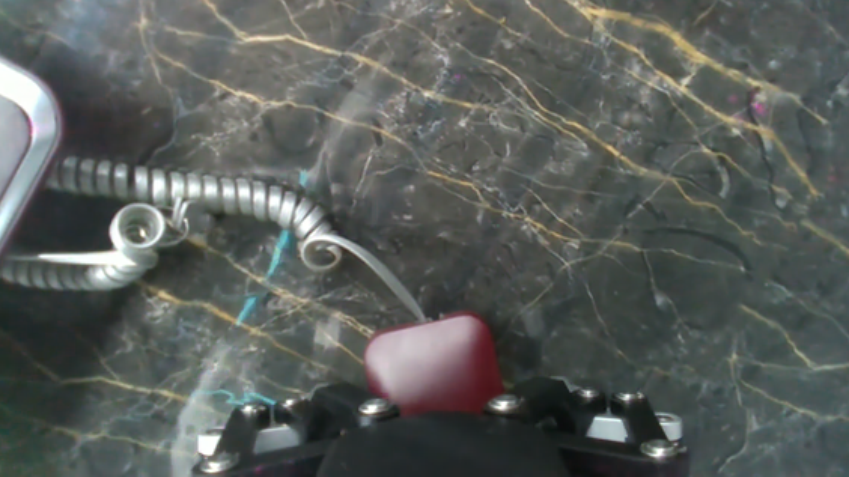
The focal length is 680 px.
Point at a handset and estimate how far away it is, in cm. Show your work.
Position in the image: (434, 364)
Opposite edges: (369, 383), (496, 356)
Size in the image = √((496 − 369)² + (383 − 356)²) = 130 px
Physical size ≈ 4.6 cm
Distance = focal length × physical size ÷ size in the image = 680 × 4.6 ÷ 130 = 24.1 cm
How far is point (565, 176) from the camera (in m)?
0.26
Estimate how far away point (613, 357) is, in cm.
26.8
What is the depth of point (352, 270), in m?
0.26
